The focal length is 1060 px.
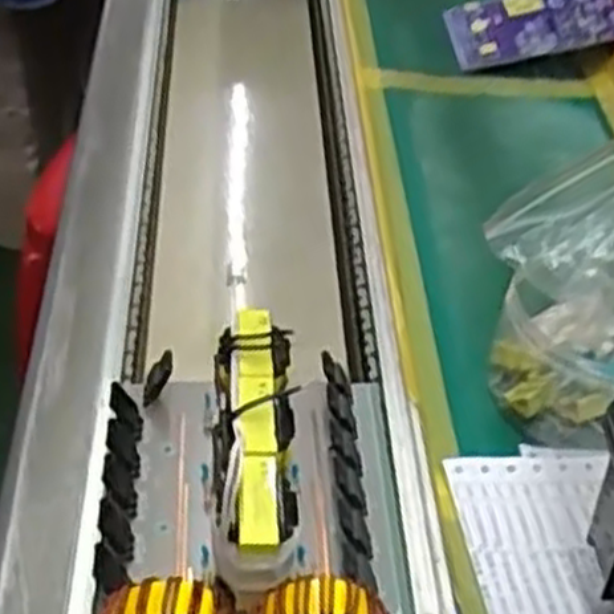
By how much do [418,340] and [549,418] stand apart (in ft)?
0.26

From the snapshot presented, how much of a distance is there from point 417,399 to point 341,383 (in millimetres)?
38

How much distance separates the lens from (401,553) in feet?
1.56

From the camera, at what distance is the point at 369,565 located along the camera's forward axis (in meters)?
0.46

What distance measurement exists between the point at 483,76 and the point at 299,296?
0.965 feet

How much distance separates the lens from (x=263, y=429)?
0.46 m

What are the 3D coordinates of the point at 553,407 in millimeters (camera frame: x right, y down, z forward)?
(118, 49, 514)

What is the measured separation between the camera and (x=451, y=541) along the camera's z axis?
0.46 m

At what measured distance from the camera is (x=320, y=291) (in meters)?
0.98

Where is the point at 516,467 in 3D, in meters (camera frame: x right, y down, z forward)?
(0.096, 0.074, 0.493)

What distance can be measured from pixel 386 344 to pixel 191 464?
0.13 metres

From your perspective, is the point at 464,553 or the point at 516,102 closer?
the point at 464,553

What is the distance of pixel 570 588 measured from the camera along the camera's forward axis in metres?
0.45

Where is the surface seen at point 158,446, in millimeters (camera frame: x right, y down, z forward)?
(-73, 69, 518)

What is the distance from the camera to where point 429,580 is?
0.45 m

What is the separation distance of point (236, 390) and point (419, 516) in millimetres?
100

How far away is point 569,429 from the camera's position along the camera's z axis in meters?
0.52

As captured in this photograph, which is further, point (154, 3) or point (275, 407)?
point (154, 3)

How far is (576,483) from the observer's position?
0.49 metres

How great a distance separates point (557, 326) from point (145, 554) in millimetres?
236
